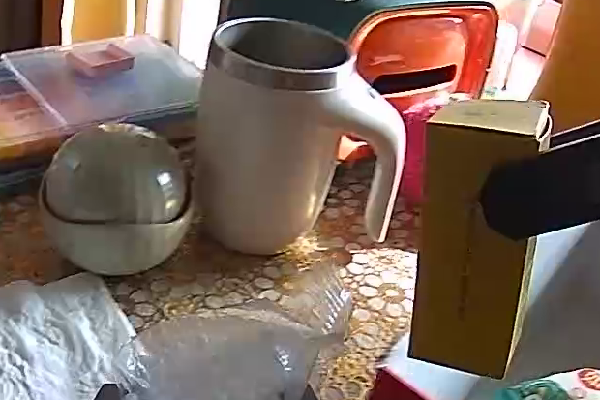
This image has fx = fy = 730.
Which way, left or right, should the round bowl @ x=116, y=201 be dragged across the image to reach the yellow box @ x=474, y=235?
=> Right.
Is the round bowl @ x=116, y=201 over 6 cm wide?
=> Yep.
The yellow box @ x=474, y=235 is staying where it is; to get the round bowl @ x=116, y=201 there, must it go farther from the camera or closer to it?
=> Closer.
